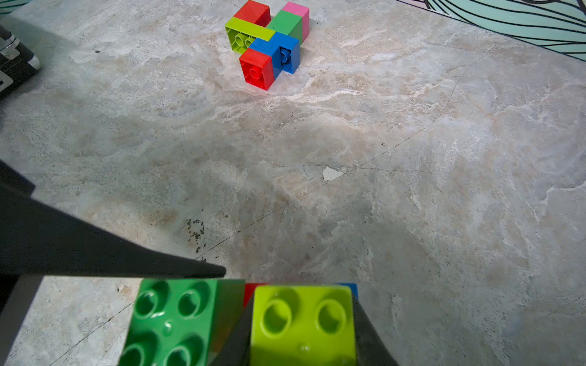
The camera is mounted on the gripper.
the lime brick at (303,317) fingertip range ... 3.6cm.
